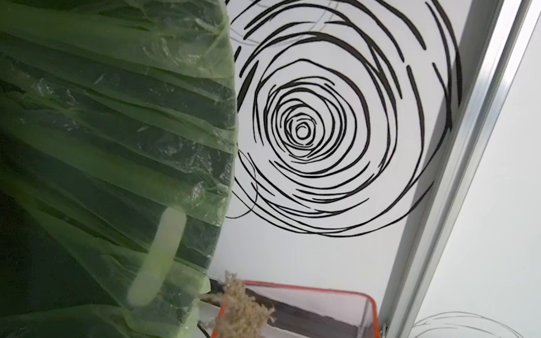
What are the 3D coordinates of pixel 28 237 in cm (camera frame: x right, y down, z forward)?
(-14.9, 4.0, 21.8)

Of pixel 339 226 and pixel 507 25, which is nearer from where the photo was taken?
pixel 507 25

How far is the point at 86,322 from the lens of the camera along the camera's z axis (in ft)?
0.591

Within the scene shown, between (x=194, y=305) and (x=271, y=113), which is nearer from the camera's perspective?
(x=194, y=305)

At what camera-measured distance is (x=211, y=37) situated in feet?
0.608

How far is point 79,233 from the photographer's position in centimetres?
21.7

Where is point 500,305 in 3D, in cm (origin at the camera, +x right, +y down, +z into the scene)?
(30.9, 17.0, 44.1)

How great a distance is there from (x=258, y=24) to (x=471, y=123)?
0.785 ft

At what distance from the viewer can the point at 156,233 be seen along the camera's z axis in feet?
0.718

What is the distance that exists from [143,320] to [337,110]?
0.304 m

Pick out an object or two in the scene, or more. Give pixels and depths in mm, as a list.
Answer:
- green-bagged bin [170, 156]: 222 mm

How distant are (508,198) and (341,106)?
20.7cm

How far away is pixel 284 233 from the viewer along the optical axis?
51.9cm

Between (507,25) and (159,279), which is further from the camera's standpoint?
(507,25)

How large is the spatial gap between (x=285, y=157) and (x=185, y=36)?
0.291m

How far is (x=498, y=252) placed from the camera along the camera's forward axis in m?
0.409

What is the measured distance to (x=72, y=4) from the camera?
184mm

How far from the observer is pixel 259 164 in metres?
0.484
